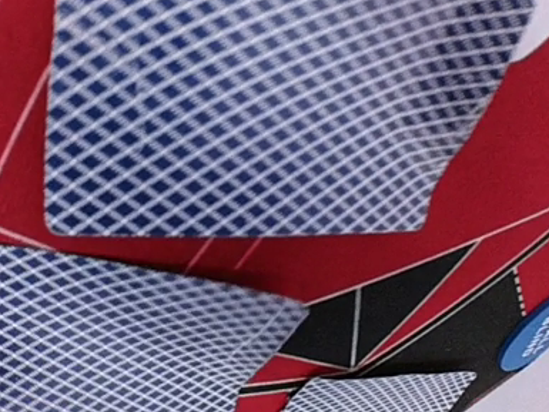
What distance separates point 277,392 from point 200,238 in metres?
0.072

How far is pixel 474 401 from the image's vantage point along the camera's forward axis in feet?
0.722

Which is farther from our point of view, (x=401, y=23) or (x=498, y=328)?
(x=498, y=328)

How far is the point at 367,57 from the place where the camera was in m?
0.084

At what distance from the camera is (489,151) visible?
0.116 m

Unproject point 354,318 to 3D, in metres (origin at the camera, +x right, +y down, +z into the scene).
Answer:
(0.023, 0.032, 0.136)

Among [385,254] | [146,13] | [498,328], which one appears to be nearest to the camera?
[146,13]

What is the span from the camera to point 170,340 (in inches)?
4.41

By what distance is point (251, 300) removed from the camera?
11.4 cm

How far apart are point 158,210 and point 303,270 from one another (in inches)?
1.72

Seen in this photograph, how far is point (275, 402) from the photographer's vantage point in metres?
0.150

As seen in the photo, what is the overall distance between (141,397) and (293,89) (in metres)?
0.090

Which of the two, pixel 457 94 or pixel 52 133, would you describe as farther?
pixel 457 94

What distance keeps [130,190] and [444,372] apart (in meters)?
0.156

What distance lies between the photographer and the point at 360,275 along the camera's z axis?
0.412ft

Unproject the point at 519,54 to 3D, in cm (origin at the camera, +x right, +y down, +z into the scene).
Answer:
(5.6, -3.4, 9.8)

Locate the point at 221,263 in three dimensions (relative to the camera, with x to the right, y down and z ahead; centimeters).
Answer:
(-1.2, 1.3, 10.6)

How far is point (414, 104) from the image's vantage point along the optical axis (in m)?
0.093

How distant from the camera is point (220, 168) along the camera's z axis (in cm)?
8.6

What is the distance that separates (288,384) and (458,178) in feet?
0.263

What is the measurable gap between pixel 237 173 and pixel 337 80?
25 millimetres

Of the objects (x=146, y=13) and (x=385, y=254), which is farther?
(x=385, y=254)

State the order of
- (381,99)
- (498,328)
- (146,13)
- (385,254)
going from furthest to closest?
1. (498,328)
2. (385,254)
3. (381,99)
4. (146,13)
